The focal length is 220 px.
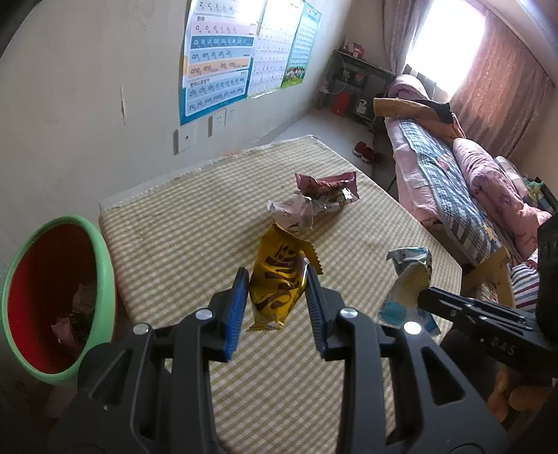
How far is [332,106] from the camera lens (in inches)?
86.64

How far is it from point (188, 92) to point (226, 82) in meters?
0.199

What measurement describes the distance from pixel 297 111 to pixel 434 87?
1.826 m

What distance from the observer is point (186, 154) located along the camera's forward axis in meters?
0.691

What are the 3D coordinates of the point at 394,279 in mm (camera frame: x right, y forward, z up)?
(193, 309, -99)

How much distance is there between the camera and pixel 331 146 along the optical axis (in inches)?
63.40

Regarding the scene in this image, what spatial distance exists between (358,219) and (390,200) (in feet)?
0.460

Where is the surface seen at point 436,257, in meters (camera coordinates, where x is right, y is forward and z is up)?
(0.345, 0.370, -0.081)

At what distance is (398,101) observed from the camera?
3.825 feet

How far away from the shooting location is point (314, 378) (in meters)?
0.194

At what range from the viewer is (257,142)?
1.245m

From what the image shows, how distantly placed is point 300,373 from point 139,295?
21.0 cm

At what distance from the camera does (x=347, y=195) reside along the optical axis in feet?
1.175

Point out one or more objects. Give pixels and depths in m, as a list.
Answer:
- pink wrappers [316, 203]: 0.341 m
- yellow wrapper [279, 279]: 0.112 m
- bin [105, 265]: 0.189 m

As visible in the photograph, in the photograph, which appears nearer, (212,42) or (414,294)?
(414,294)

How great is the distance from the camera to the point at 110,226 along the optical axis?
0.255 meters

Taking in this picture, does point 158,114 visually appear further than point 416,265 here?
Yes

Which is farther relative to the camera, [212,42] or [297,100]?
[297,100]
